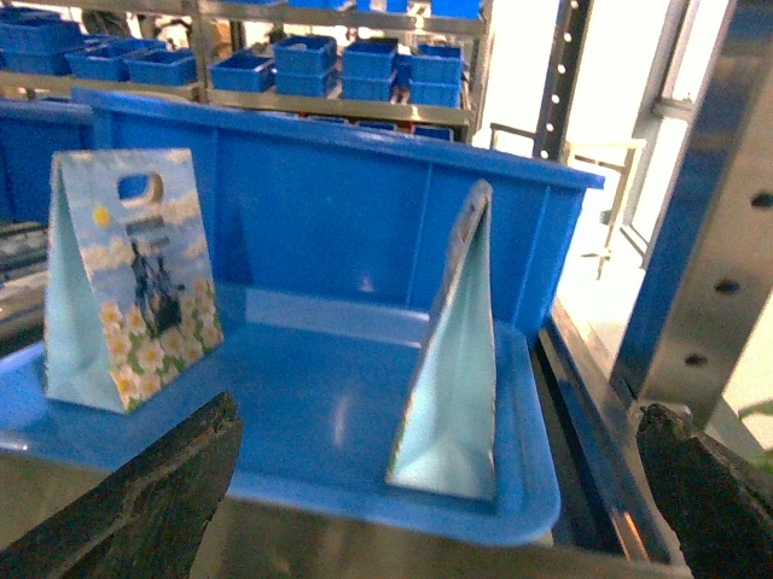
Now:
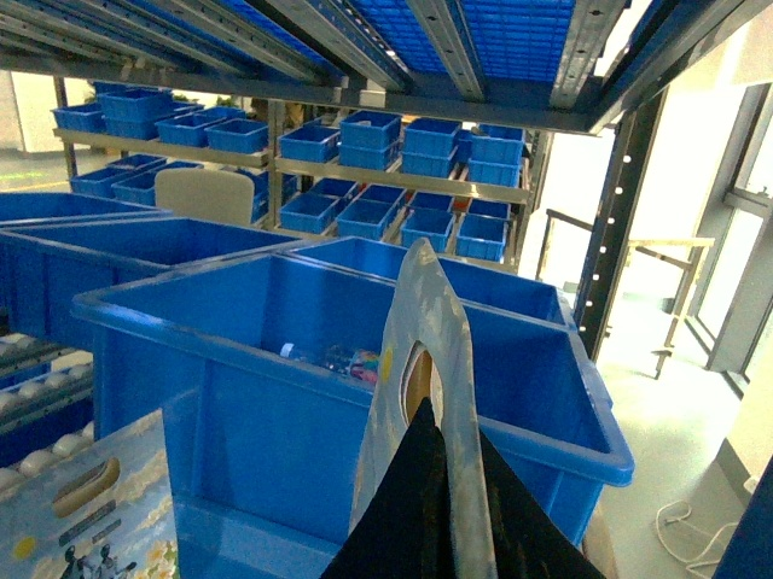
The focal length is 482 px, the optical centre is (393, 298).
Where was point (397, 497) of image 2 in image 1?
on the gripper
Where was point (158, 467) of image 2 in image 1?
[193, 205]
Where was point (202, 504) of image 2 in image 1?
[225, 283]
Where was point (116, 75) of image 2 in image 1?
out of view
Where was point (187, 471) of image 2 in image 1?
hidden
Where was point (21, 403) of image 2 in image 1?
[8, 254]
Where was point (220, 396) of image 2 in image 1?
[233, 169]
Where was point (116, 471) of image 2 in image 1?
[161, 188]
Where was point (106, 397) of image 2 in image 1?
hidden
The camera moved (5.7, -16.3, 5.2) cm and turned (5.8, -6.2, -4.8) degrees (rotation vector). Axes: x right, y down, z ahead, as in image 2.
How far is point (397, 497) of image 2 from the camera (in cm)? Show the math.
Match in image 1: it moves with the camera, so can't triangulate
Depth by eye ~ 6.9 cm
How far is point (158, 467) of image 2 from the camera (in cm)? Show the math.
Match in image 1: (193, 205)
Lens distortion: small
With the camera's turn undone = (193, 205) rotated by (-5.8, 6.2, 4.8) degrees = (260, 244)
Shift in y = 244 - 467 = -223 px
Pixels from centre = 244 - 298 = -54 px
Depth = (focal length * move down - pixels from centre * move ahead) / shift = (482 * (-16.3) - (-54) * 5.2) / (-223) = (-7856.6 - (-280.8)) / (-223) = -7575.8 / (-223) = 34.0 cm
